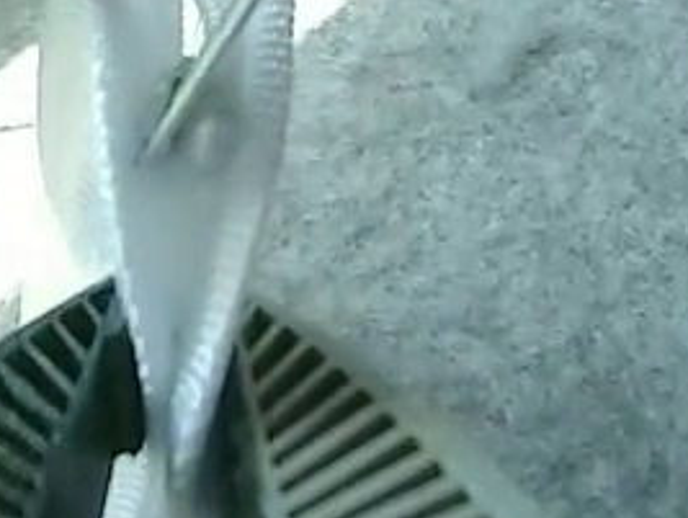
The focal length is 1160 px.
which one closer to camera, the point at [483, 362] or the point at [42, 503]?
The point at [42, 503].
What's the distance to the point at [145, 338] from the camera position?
Approx. 0.125 m.
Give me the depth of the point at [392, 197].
Approx. 0.328 m.
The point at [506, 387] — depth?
Approx. 0.290 m.
